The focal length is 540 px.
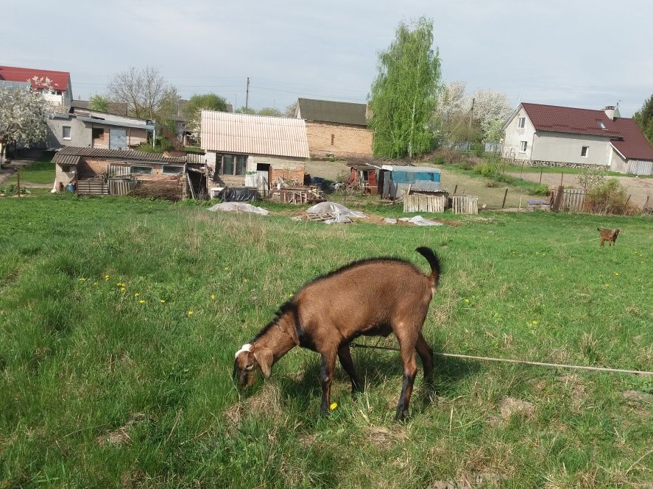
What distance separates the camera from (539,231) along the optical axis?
81.9ft

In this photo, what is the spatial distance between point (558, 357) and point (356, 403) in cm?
277

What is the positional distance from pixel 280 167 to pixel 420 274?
34879 mm

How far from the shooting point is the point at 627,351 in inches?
270

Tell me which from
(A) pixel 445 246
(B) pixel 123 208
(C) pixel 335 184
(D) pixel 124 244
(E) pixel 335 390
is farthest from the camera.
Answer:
(C) pixel 335 184

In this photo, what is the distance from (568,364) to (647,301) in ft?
16.1

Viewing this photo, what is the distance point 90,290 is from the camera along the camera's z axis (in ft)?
28.5

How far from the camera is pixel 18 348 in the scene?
5976 millimetres

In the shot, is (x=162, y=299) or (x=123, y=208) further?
(x=123, y=208)

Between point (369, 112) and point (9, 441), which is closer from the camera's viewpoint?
point (9, 441)

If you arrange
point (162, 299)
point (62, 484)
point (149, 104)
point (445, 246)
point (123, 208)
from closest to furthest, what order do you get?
1. point (62, 484)
2. point (162, 299)
3. point (445, 246)
4. point (123, 208)
5. point (149, 104)

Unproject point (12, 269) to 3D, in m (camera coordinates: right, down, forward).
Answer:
(-6.03, 0.48, 10.42)

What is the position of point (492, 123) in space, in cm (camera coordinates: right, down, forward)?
(2346, -1708, 7551)

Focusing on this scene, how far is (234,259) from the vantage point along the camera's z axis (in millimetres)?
11697

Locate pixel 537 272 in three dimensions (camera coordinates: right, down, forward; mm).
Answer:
(4921, 651, 12335)

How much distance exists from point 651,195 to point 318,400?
4965 cm

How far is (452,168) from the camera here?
2164 inches

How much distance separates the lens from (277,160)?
3949 cm

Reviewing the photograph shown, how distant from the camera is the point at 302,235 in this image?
54.8 feet

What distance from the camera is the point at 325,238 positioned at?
16590 millimetres

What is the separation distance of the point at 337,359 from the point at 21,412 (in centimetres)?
336

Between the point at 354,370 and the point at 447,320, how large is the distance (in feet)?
9.07

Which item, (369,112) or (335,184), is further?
(369,112)
